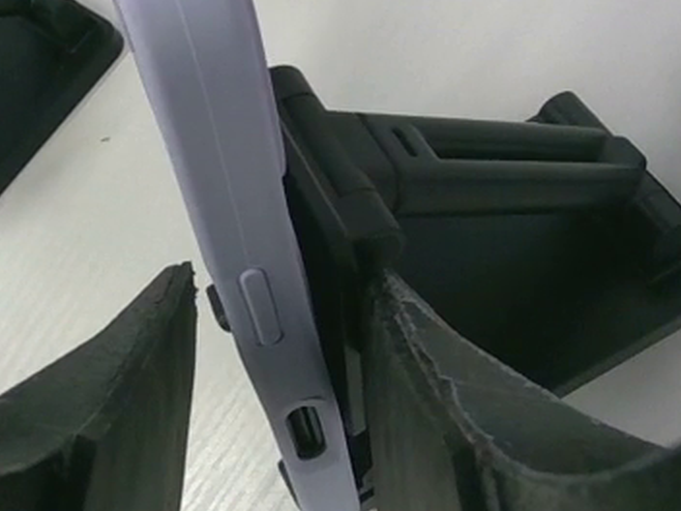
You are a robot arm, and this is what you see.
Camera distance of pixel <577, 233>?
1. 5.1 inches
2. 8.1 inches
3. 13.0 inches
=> 2
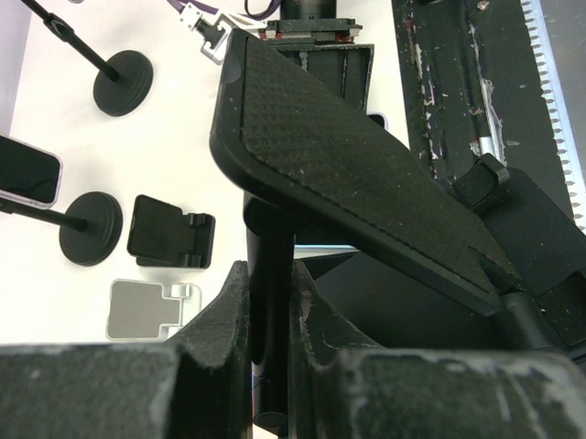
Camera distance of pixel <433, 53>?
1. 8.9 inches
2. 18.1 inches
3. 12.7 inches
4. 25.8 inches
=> 2
